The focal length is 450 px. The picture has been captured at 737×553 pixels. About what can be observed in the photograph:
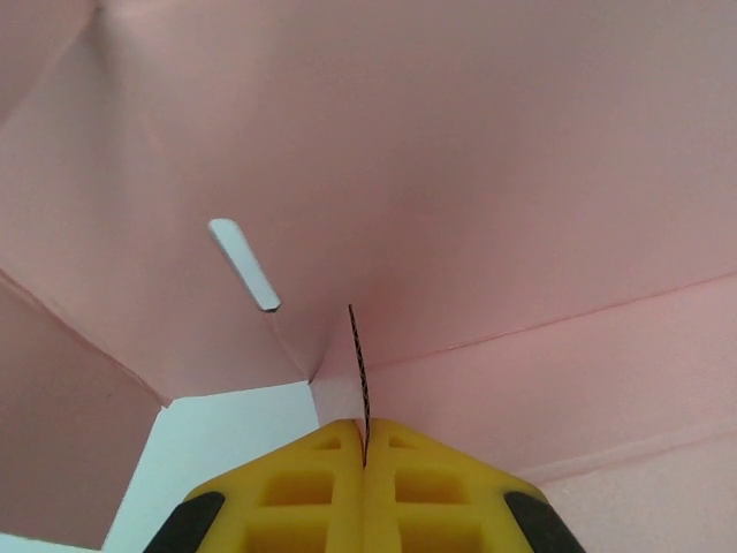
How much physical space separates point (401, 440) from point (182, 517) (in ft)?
0.126

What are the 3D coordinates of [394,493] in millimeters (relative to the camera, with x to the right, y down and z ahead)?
(4, 31, 64)

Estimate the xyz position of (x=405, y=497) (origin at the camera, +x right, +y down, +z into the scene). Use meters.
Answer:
(0.007, 0.035, 0.071)

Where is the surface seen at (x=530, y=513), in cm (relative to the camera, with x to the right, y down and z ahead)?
(2.2, 3.1, 5.9)

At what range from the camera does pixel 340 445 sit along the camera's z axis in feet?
0.262

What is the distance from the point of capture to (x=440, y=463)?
2.83 inches

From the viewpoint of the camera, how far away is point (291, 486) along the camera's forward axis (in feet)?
0.232

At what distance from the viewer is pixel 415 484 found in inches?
2.82

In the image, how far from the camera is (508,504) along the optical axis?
6.0cm

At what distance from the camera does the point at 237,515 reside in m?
0.058

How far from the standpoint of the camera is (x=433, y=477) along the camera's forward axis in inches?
2.81

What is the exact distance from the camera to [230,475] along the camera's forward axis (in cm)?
6.8

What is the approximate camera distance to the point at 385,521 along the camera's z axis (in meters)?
0.057
